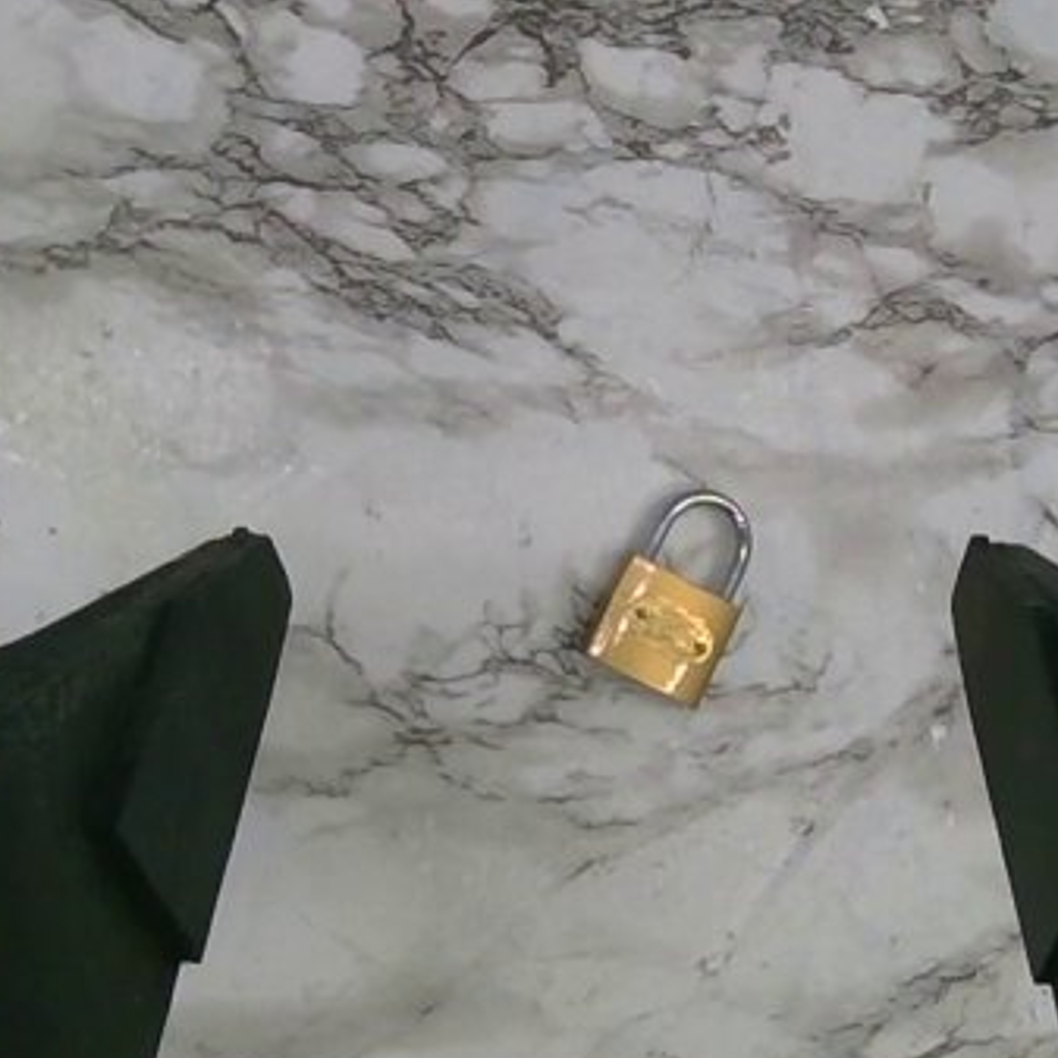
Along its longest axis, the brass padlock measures 59 mm.
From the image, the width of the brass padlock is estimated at 35 mm.
